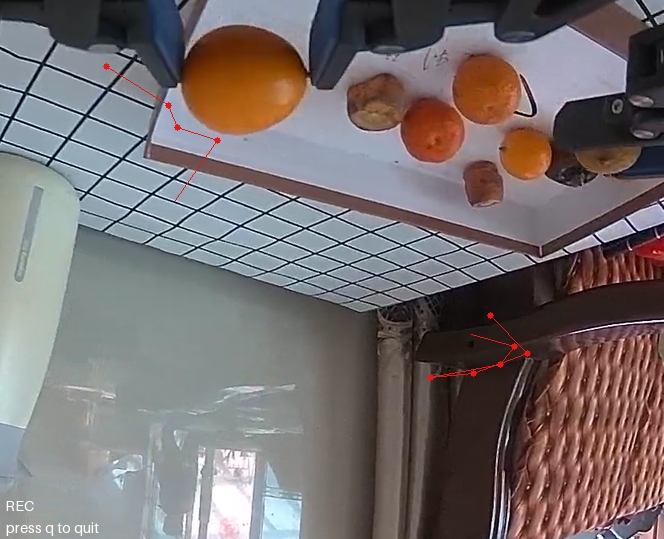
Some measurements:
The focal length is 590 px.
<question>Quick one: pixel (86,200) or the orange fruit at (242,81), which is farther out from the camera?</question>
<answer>pixel (86,200)</answer>
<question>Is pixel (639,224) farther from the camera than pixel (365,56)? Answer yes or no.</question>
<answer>yes</answer>
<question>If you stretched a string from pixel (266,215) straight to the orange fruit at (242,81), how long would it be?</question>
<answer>0.412m</answer>
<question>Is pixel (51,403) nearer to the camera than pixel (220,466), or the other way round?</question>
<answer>pixel (51,403)</answer>
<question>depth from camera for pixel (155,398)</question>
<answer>0.624m</answer>
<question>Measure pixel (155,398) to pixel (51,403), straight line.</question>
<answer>0.120m</answer>
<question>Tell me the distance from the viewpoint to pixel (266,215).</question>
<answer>0.537m</answer>
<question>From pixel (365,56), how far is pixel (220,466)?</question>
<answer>0.510m</answer>
